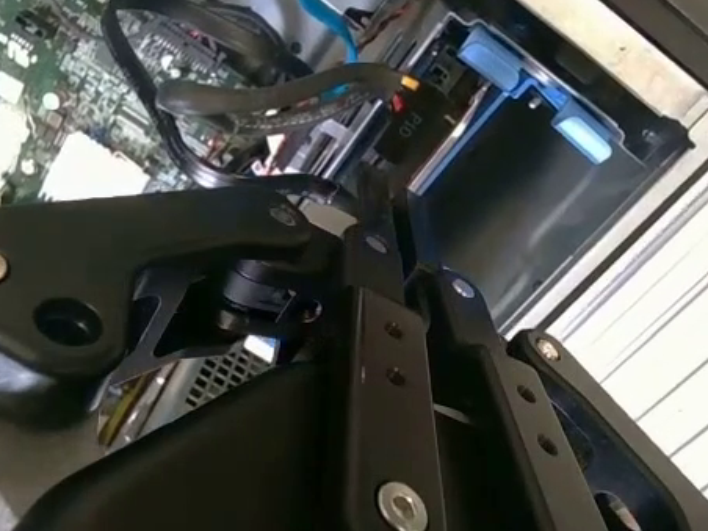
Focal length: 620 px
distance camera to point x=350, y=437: 0.07 meters
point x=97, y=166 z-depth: 0.32 meters
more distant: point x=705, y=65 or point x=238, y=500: point x=705, y=65
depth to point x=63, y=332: 0.07 meters
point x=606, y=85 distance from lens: 0.16 meters
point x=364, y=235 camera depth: 0.13 meters
